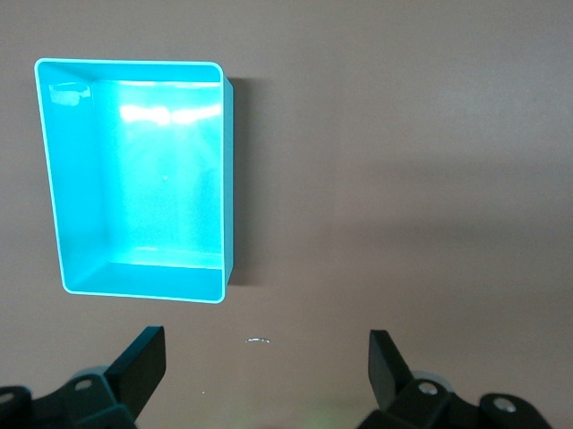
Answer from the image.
<question>Pixel (200, 409) is how far from the camera? (Unit: cm)</question>
<answer>66.0</answer>
<question>dist the scrap located at (257, 340) to pixel (326, 330)? (Unit: cm)</question>
<answer>12.4</answer>
<question>How far is pixel (173, 155) from pixel (200, 409)? (Unit: cm)</question>
<answer>48.0</answer>
<question>please estimate depth for the scrap located at (257, 340)
(Unit: cm)</question>
<answer>61.8</answer>
